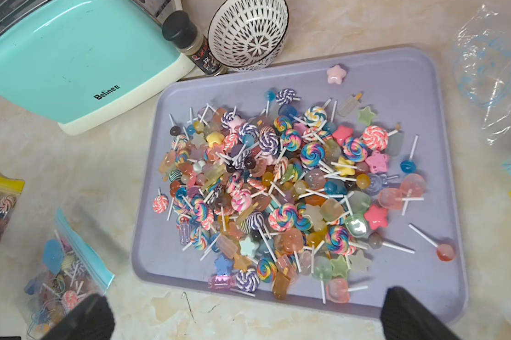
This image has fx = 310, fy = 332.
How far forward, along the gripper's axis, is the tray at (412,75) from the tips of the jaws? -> 29.8 centimetres
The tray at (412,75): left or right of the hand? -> right
